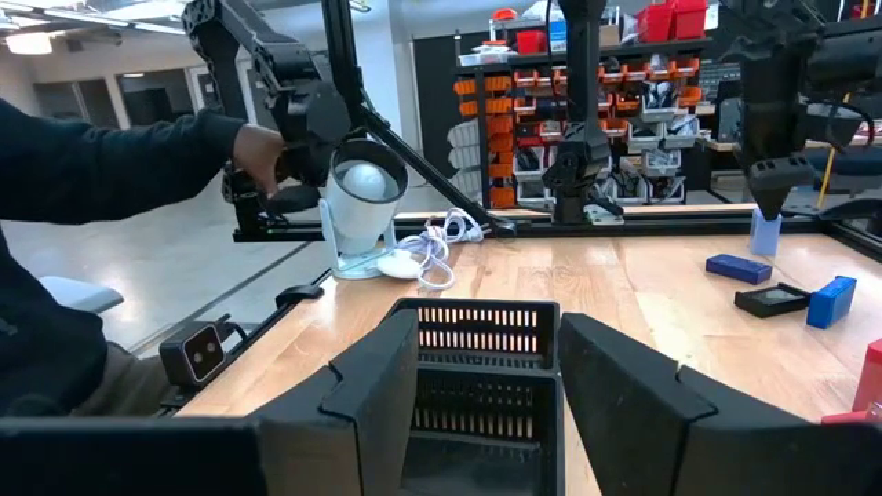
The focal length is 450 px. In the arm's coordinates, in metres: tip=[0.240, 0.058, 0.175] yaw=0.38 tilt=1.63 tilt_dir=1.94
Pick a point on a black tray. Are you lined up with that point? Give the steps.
Black tray: pixel (485, 442)
Spot straight below the gripper: below the picture
Gap right in the picture ≈ 0.003 m
Gap up in the picture ≈ 0.167 m
Picture right, in the arm's axes = (cos(yaw), sin(yaw)) = (cos(0.38), sin(0.38)) = (0.929, 0.371)
Picture up, in the arm's axes = (-sin(yaw), cos(yaw)) = (-0.371, 0.929)
Move = gap right · picture right + gap up · picture up = 0.003 · (0.929, 0.371) + 0.167 · (-0.371, 0.929) = (-0.059, 0.156) m
Goal = tip + move = (0.240, 0.058) + (-0.059, 0.156) = (0.181, 0.214) m
Distance to move = √((-0.059)² + 0.156²) = 0.167 m
Lined up (within 0.02 m)? 0.167 ≥ 0.02, so no
